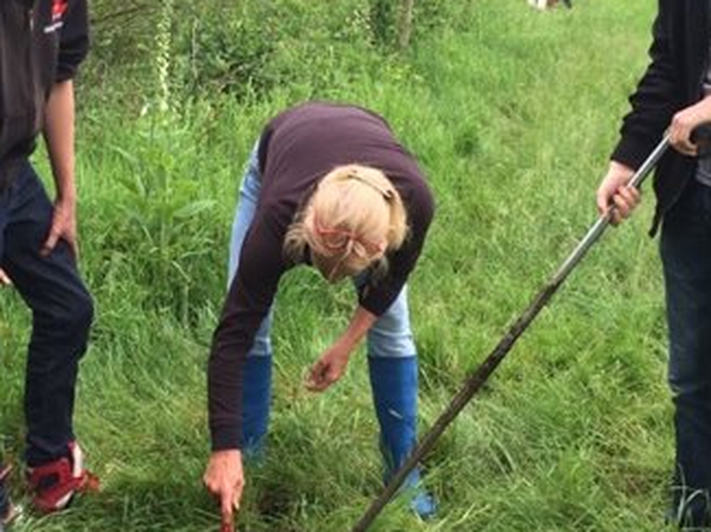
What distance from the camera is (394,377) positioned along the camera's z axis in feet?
10.9

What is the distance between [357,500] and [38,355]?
1.07 m

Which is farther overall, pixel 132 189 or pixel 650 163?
pixel 132 189

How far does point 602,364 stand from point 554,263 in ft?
3.41

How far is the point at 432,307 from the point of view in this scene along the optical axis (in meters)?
4.74

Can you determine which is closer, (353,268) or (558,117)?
(353,268)

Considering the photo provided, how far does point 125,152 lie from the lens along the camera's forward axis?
4678 mm

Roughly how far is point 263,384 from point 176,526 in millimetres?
506

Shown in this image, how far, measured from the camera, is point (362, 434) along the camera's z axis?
3722 mm

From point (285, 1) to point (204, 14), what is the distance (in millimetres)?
888

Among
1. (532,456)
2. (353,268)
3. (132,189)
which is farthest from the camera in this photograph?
(132,189)

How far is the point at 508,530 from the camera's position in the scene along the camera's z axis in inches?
129

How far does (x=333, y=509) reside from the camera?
334cm

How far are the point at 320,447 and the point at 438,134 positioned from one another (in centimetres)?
363

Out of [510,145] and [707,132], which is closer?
[707,132]

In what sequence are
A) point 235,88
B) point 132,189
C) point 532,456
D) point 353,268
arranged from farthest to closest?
point 235,88, point 132,189, point 532,456, point 353,268

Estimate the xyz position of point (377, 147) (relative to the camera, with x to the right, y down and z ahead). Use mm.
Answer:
(57, -314, 2875)

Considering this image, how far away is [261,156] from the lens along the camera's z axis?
324 centimetres

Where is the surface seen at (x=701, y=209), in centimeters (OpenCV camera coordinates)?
(87, -14, 274)

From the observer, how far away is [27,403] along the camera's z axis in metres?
3.30

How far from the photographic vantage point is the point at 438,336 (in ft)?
14.5

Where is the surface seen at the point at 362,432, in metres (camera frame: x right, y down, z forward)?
(0.02, 0.57, 3.74)

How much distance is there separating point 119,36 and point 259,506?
505 cm
